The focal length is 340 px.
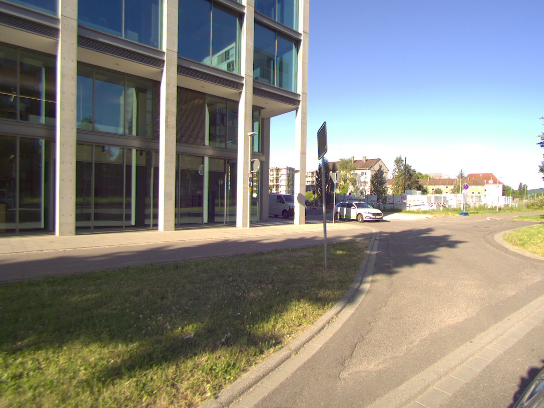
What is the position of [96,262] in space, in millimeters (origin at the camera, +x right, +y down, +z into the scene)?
(-4150, 1330, 8203)

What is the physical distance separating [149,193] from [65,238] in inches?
199

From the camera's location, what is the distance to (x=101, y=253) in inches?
362

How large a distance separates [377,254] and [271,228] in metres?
8.14

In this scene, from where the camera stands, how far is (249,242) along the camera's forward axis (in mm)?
12033

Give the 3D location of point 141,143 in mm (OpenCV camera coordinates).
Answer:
(-5969, -2684, 15691)

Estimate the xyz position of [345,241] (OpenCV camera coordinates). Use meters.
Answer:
(2.72, 1.34, 12.40)

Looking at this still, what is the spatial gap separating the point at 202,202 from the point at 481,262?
13133 millimetres

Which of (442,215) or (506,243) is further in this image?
(442,215)

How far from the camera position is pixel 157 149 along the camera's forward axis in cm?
1630

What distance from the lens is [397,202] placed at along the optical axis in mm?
36422

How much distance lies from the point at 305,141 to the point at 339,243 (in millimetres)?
9188

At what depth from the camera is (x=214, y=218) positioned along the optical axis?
2344 cm

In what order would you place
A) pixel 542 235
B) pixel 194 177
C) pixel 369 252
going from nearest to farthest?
pixel 369 252
pixel 542 235
pixel 194 177

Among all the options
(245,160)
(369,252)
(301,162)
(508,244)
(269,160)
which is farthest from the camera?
(269,160)

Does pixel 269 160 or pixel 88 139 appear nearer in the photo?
pixel 88 139

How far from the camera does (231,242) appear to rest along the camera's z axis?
1180cm

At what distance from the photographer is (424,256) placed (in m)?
9.18

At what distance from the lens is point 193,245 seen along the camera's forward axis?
35.7 feet

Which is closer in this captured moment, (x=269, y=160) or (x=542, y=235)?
(x=542, y=235)

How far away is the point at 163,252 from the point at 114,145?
25.4ft

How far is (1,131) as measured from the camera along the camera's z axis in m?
12.5

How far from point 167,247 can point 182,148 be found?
7643mm
